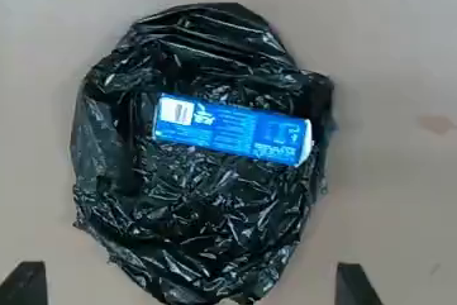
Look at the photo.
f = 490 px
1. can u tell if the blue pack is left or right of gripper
right
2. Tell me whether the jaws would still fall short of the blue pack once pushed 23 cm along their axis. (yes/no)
yes
